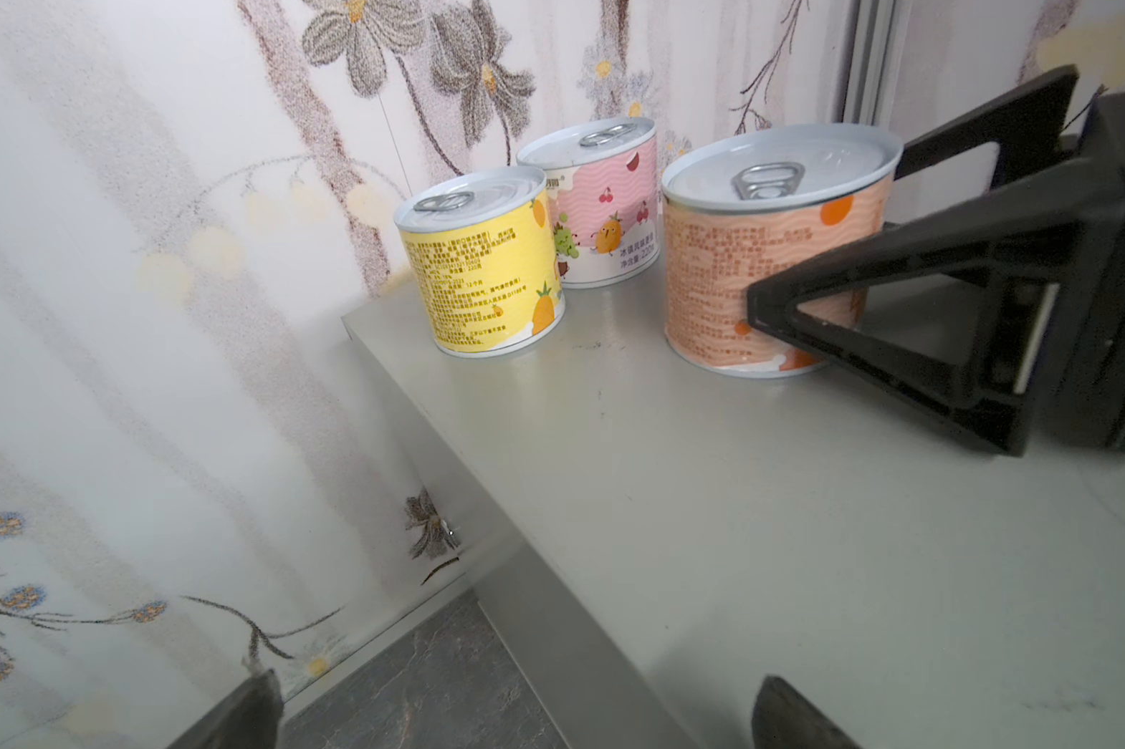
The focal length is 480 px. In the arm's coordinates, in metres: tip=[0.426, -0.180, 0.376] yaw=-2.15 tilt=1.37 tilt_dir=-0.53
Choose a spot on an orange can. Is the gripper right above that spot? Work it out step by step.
Orange can: at (770, 248)
Going straight down, the gripper lands at: (534, 747)
Gap right in the picture: about 0.091 m
Gap up in the picture: about 0.109 m
Picture right, in the arm's axes = (cos(yaw), sin(yaw)) = (cos(-2.15), sin(-2.15)) = (-0.547, -0.837)
Picture up, in the arm's axes = (-sin(yaw), cos(yaw)) = (0.837, -0.547)
Move = gap right * picture right + gap up * picture up = 0.091 * (-0.547, -0.837) + 0.109 * (0.837, -0.547) = (0.041, -0.136) m
Target = tip + move = (0.426, -0.180) + (0.041, -0.136) = (0.467, -0.316) m
Length of the move = sqrt(0.041^2 + (-0.136)^2) = 0.142 m
Lined up (within 0.02 m)? 0.142 >= 0.02, so no
